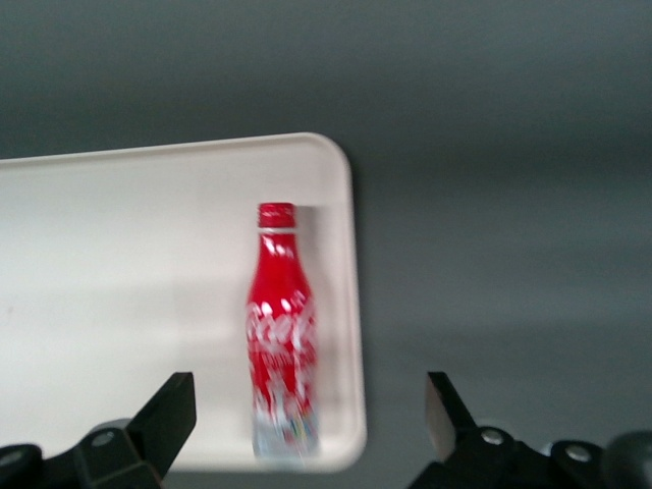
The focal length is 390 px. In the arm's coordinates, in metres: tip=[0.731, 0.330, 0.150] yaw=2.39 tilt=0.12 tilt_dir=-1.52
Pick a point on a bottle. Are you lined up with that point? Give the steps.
Bottle: pixel (281, 328)
Where the gripper would land: (337, 301)
Gap right in the picture ≈ -0.038 m
Gap up in the picture ≈ -0.012 m
Picture right, in the arm's axes = (cos(yaw), sin(yaw)) = (cos(2.39), sin(2.39)) = (-0.731, 0.683)
Picture up, in the arm's axes = (-sin(yaw), cos(yaw)) = (-0.683, -0.731)
Move = gap right * picture right + gap up * picture up = -0.038 * (-0.731, 0.683) + (-0.012) * (-0.683, -0.731) = (0.036, -0.017) m
Goal = tip + move = (0.731, 0.330) + (0.036, -0.017) = (0.767, 0.313) m
Distance to move = sqrt(0.036^2 + (-0.017)^2) = 0.040 m
Lined up (within 0.02 m)? 0.040 >= 0.02, so no
